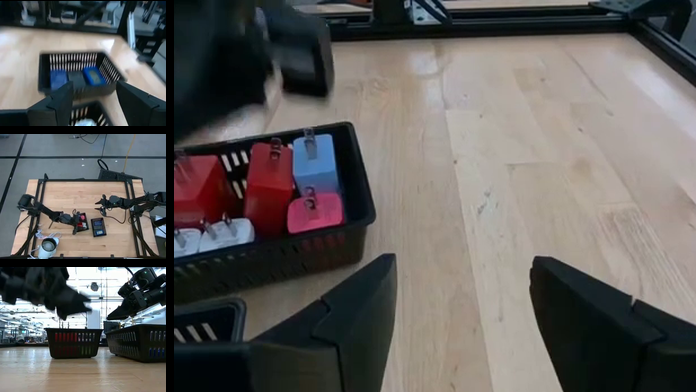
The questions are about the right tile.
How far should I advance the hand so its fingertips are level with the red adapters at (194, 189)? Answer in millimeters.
approx. 117mm
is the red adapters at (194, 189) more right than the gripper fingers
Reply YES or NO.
NO
